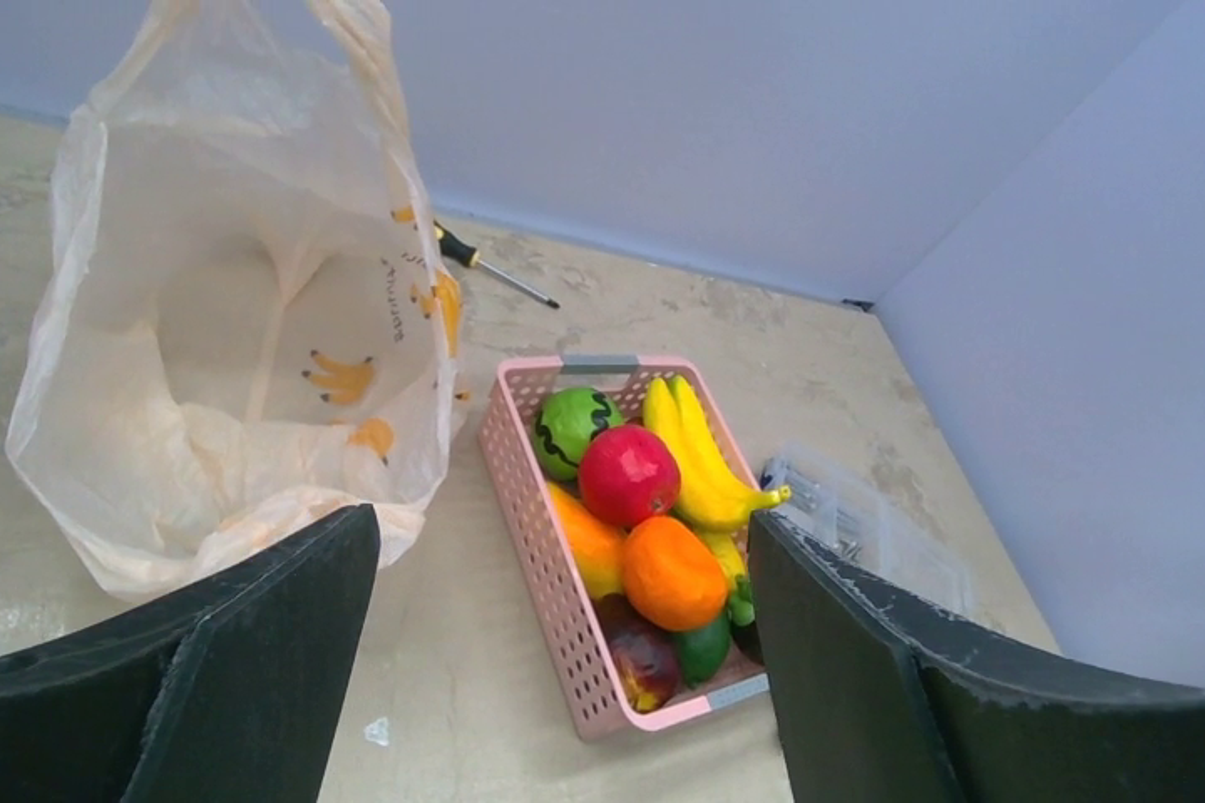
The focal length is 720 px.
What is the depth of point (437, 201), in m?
0.80
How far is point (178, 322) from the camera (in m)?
0.54
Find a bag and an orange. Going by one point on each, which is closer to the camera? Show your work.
Bag: at (176, 475), depth ≈ 40.1 cm
Orange: at (673, 577), depth ≈ 48.3 cm
Comparison: 40.1 < 48.3
Closer: bag
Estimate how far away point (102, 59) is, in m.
0.61
